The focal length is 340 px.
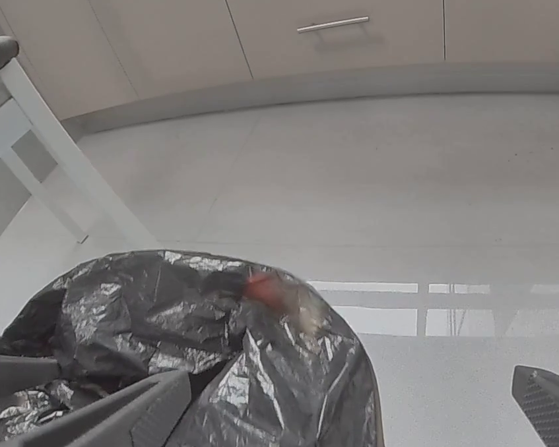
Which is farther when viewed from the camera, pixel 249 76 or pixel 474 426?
pixel 249 76

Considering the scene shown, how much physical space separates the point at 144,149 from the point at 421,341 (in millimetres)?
900

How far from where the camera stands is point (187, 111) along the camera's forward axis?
1006 millimetres

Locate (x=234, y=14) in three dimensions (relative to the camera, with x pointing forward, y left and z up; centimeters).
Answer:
(68.0, 11.2, 45.3)

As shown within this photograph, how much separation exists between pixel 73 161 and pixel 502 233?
59.9 cm

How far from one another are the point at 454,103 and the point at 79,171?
0.75 metres

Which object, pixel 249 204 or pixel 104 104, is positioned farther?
pixel 104 104

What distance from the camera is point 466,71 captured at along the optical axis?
0.65 meters

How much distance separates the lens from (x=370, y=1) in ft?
1.89

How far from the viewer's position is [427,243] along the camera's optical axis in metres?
0.49

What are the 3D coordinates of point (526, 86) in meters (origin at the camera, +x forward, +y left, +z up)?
(0.628, -0.572, 0.324)

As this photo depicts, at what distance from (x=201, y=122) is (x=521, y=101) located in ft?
2.82

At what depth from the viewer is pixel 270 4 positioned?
0.64 meters

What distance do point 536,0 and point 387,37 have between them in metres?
0.31

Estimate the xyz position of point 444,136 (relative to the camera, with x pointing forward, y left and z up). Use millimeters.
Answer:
(635, -337, 180)

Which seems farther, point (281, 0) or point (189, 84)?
point (189, 84)

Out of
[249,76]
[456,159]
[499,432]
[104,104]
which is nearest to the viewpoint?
[499,432]

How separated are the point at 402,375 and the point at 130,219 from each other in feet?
1.35

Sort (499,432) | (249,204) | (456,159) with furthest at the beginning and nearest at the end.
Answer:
(249,204)
(456,159)
(499,432)

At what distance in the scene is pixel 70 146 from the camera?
0.38m

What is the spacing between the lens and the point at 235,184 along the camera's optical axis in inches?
29.07

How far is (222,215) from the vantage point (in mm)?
682

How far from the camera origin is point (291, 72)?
0.76m
